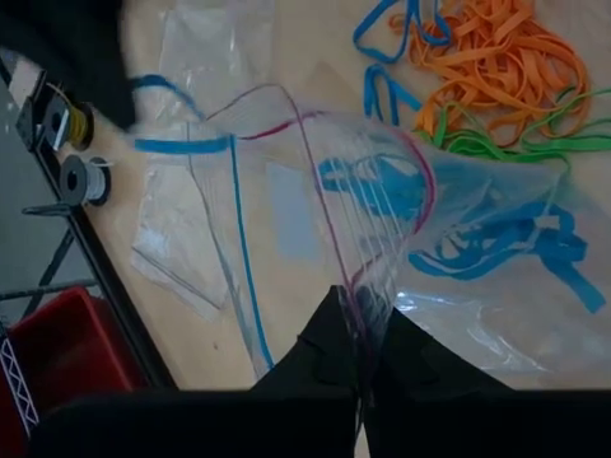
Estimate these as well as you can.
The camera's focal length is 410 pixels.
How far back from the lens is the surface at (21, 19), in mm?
183 millimetres
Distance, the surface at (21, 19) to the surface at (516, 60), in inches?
10.7 inches
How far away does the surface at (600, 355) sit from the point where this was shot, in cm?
25.3 centimetres
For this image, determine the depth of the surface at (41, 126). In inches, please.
24.3 inches
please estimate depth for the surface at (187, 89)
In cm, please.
46.5 centimetres
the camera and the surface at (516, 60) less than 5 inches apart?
no
